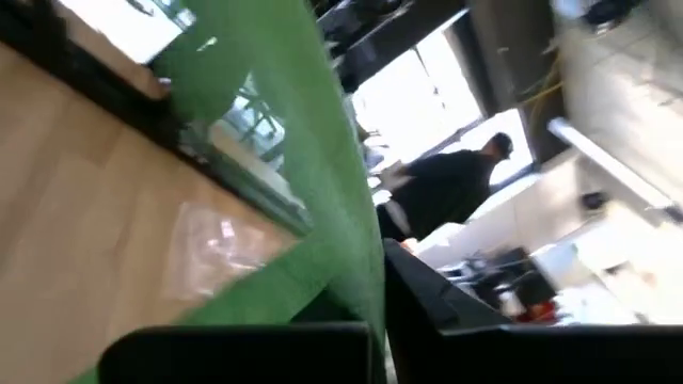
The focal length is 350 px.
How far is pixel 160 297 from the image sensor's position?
375mm

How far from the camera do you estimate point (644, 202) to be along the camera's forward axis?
360.9 cm

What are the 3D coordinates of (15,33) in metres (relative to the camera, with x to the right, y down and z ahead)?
(-0.383, -0.183, 0.395)

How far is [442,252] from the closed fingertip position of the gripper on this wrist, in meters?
4.691

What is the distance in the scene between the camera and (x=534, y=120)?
13.606 ft

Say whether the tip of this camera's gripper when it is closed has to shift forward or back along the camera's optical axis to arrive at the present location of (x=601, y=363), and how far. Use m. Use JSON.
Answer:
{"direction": "back", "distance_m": 0.074}

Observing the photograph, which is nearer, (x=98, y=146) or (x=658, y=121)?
(x=98, y=146)

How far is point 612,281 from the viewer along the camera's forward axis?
13.041 feet

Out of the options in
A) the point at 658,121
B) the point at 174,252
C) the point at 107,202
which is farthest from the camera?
the point at 658,121

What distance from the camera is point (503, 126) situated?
13.637ft

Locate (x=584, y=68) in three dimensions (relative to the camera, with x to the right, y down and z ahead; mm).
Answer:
(2454, -1293, 3563)

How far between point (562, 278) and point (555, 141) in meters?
1.678

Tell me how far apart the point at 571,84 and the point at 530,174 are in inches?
43.96

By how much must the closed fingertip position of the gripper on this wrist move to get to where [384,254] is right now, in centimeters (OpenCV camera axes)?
(-0.1, -0.2, -1.7)

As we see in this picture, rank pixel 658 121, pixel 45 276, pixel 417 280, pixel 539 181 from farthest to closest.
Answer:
pixel 539 181 → pixel 658 121 → pixel 45 276 → pixel 417 280

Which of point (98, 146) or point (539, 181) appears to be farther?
point (539, 181)

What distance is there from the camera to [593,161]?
398.1cm

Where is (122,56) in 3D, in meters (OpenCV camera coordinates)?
(-0.373, -0.226, 0.565)

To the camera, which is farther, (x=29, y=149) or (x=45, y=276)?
(x=29, y=149)

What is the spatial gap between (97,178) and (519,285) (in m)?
3.365

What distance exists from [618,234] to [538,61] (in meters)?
2.237

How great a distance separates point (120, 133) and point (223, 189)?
18.6 cm

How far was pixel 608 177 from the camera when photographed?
3895 millimetres

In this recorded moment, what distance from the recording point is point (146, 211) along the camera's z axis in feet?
1.403

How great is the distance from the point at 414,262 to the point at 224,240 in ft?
1.612

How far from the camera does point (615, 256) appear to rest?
157.39 inches

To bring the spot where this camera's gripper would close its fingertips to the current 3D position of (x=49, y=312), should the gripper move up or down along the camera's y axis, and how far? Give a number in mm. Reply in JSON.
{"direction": "down", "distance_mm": 78}
